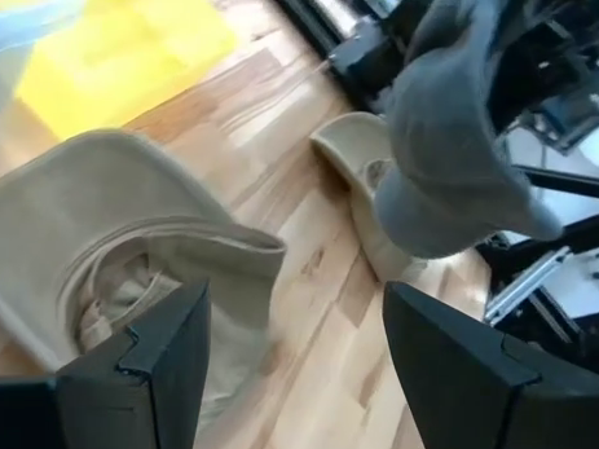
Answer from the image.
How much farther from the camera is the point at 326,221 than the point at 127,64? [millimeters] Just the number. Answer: 99
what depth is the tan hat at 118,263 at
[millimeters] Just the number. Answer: 300
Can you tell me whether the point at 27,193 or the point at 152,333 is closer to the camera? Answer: point at 152,333
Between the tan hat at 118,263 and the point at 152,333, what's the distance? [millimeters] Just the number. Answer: 252
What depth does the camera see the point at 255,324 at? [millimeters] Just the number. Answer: 347
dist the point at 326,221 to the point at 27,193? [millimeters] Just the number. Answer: 304
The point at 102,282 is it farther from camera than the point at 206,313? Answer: yes
